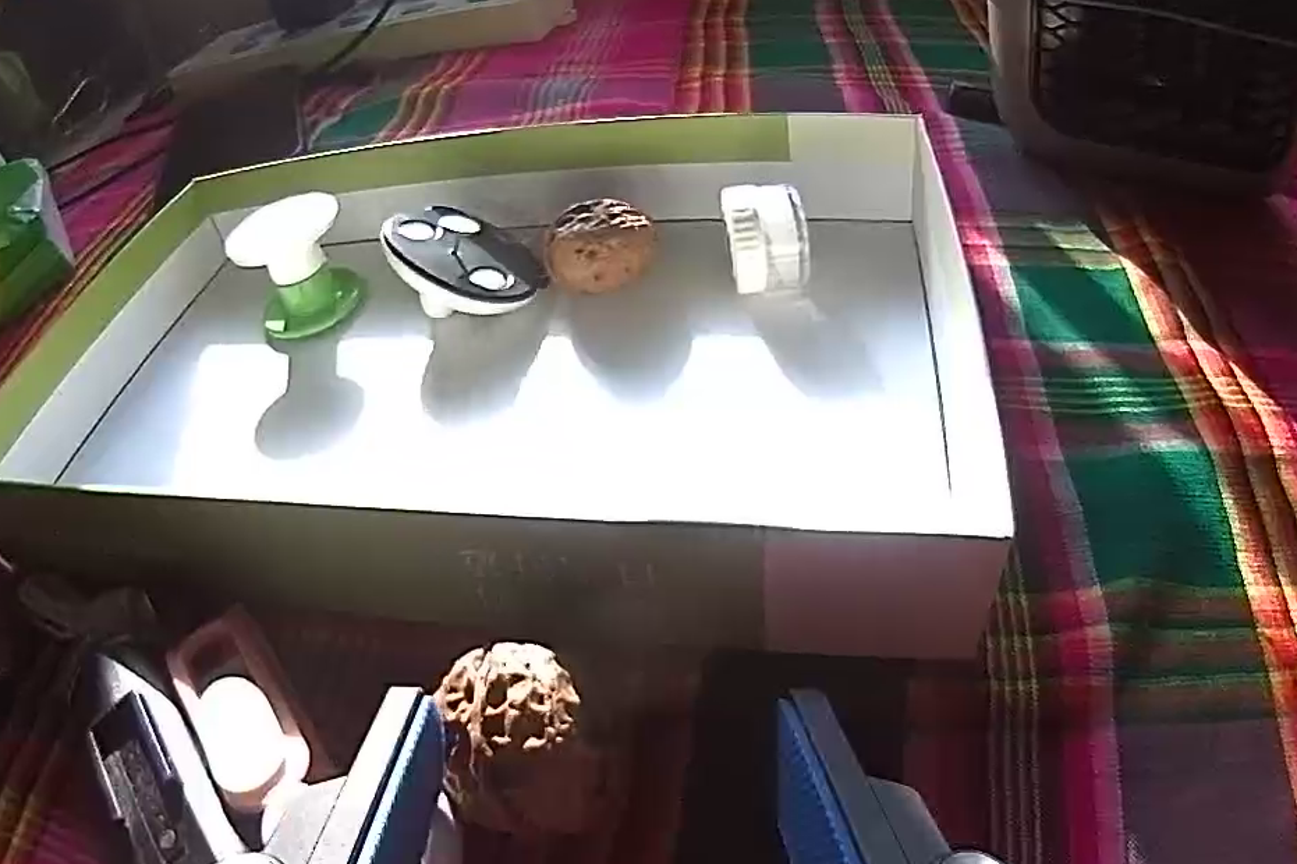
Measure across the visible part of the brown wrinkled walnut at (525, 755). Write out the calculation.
Physical span ≈ 2.9 cm
Opposite edges: (512, 642), (535, 833)
Span in the image = √((535 - 512)² + (833 - 642)²) = 192 px
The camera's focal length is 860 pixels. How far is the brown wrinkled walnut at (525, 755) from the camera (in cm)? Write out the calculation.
Depth = focal length · physical span / span in the image = 860 · 2.9 / 192 = 13.0 cm
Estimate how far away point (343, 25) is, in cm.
42.5
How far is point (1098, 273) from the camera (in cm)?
20.8
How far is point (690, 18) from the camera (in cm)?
39.8
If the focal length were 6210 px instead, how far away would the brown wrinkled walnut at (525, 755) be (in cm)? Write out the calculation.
Depth = focal length · physical span / span in the image = 6210 · 2.9 / 192 = 93.8 cm
